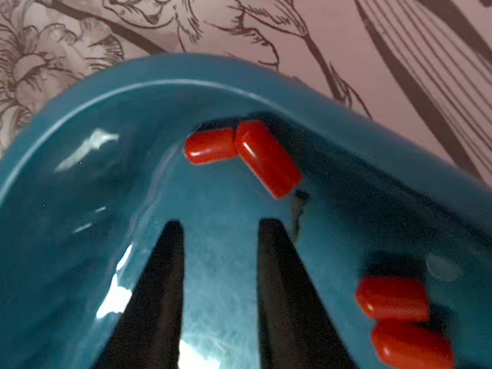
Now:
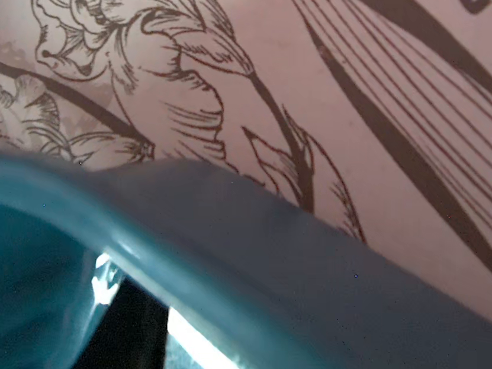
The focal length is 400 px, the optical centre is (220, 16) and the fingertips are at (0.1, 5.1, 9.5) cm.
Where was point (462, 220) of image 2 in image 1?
[461, 155]
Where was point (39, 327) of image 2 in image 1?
[112, 222]
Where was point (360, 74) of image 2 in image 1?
[395, 43]
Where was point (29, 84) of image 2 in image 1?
[95, 27]
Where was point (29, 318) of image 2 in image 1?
[107, 217]
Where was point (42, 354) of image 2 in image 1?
[108, 249]
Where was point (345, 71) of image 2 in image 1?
[383, 40]
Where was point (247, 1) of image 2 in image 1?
out of view
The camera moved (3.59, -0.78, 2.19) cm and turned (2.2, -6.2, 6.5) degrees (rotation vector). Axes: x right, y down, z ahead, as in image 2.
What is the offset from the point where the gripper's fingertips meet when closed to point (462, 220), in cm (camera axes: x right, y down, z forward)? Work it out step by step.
Same point in image 1: (461, 155)
Lens distortion: small
Corrected for the turn = (461, 155) rotated by (-2.2, 6.2, -6.5) degrees = (545, 151)
Shift in x = 545 - 462 = 83 px
Pixels from centre = 545 - 220 = 325 px
Depth = (focal length · move right - pixels from centre · move ahead) / shift = (400 · 3.59 - 325 · 2.19) / 83 = (1436 - 711.75) / 83 = 724.25 / 83 = 8.7 cm
Right of the camera ≈ 5.3 cm
Down from the camera ≈ 4.2 cm
Offset = (right, down, depth) - fingertips = (5.3, 4.2, 8.7) - (0.1, 5.1, 9.5) = (5.2, -0.9, -0.8) cm
Would closing now pinch that exact spot? no
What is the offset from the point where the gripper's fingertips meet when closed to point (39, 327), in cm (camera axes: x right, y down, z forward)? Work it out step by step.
Same point in image 1: (112, 222)
Lens distortion: small
Corrected for the turn = (112, 222) rotated by (-2.2, 6.2, -6.5) degrees = (180, 246)
Shift in x = 180 - 39 = 141 px
Pixels from centre = 180 - 220 = -40 px
Depth = (focal length · move right - pixels from centre · move ahead) / shift = (400 · 3.59 - (-40) · 2.19) / 141 = (1436 - (-87.6)) / 141 = 1523.6 / 141 = 10.8 cm
Right of the camera ≈ -5.0 cm
Down from the camera ≈ 7.8 cm
Offset = (right, down, depth) - fingertips = (-5.0, 7.8, 10.8) - (0.1, 5.1, 9.5) = (-5.1, 2.7, 1.3) cm
Would closing now pinch that exact spot? no
